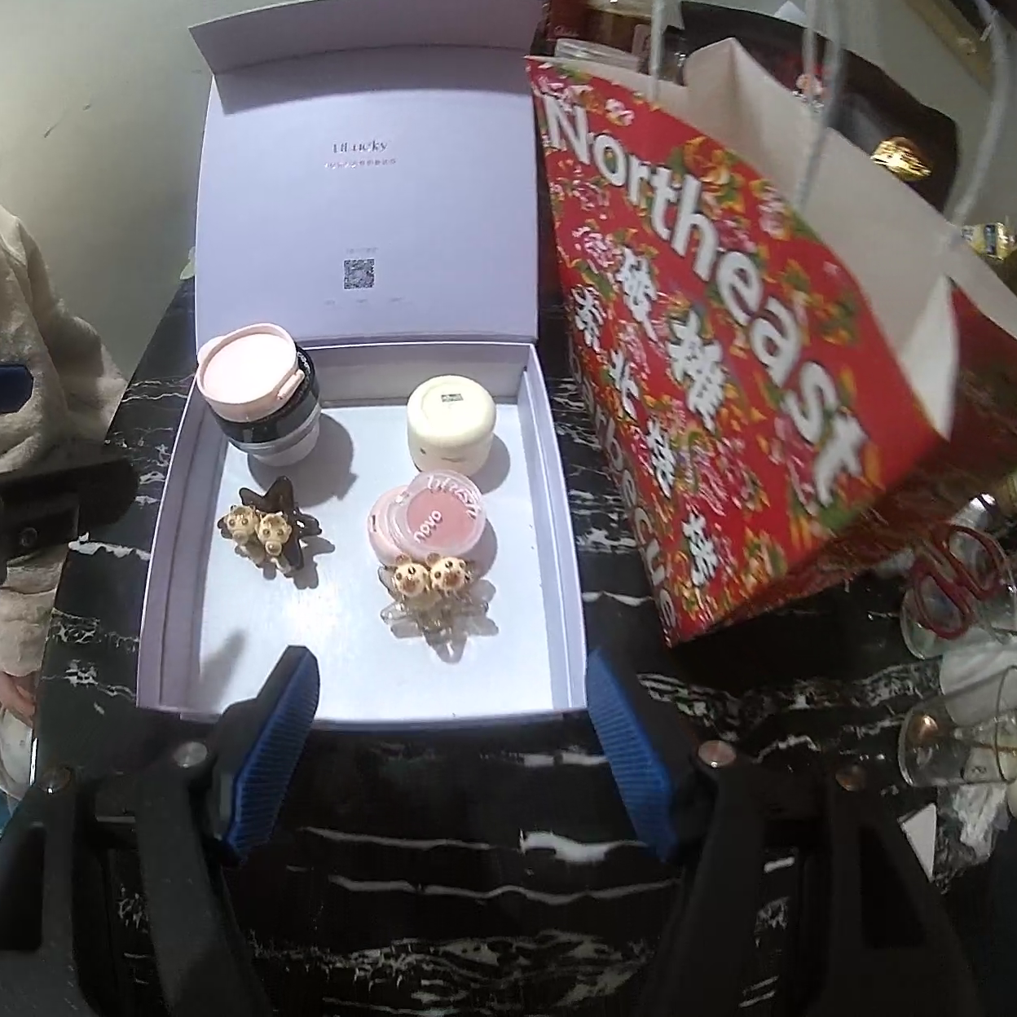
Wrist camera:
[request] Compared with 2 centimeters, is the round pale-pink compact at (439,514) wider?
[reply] Yes
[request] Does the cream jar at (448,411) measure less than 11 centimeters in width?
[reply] Yes
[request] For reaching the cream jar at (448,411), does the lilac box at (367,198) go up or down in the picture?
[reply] Down
